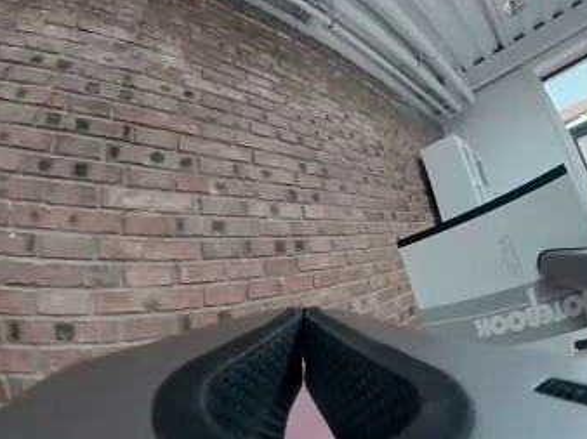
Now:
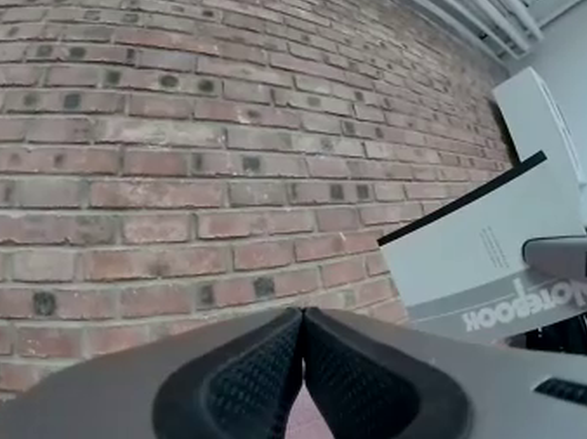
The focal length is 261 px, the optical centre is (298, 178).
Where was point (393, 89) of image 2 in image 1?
[331, 158]
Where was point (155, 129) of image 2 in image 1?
[147, 198]
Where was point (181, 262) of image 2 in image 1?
[167, 300]
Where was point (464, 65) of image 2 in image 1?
[398, 128]
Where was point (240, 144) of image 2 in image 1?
[210, 211]
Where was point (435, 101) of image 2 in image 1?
[366, 166]
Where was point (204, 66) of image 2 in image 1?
[184, 145]
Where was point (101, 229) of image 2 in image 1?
[109, 276]
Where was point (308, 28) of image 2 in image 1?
[267, 106]
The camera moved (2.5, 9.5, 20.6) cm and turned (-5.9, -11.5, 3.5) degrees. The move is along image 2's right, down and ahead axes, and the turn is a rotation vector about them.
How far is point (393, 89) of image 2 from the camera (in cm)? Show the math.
Same point in image 1: (331, 158)
Lens distortion: too large to triangulate
Depth ≈ 85.6 cm
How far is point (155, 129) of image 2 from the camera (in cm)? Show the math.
Same point in image 1: (147, 198)
Lens distortion: too large to triangulate
Depth ≈ 45.0 cm
